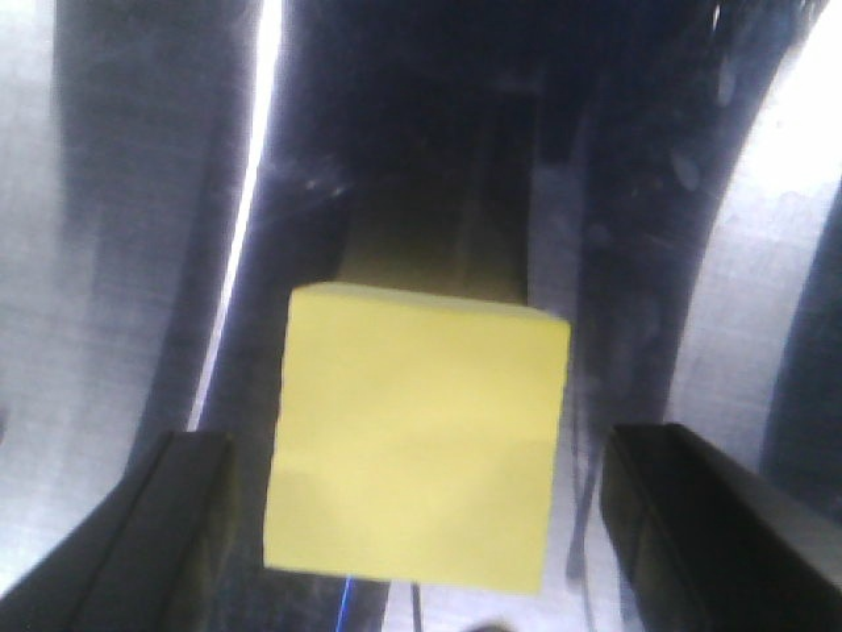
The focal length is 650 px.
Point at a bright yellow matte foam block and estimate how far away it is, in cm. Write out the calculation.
Location: (422, 400)
Endpoints: (279, 422), (553, 454)
Apparent span = √((553 − 279)² + (454 − 422)²) = 276 px
True span ≈ 5.8 cm
Depth = focal length × true span ÷ apparent span = 650 × 5.8 ÷ 276 = 13.7 cm
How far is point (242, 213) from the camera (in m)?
0.196
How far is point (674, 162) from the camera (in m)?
0.194
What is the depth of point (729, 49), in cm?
19.2
